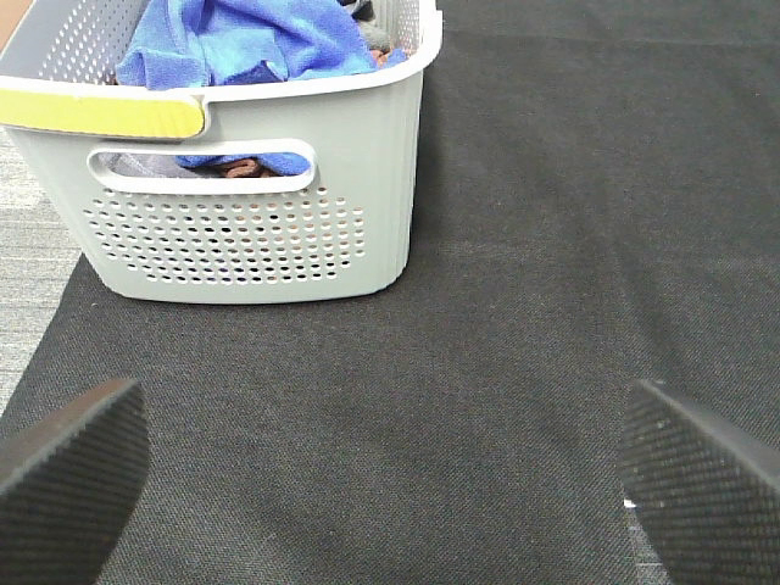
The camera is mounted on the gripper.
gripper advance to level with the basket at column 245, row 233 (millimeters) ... 254
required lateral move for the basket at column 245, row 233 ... left
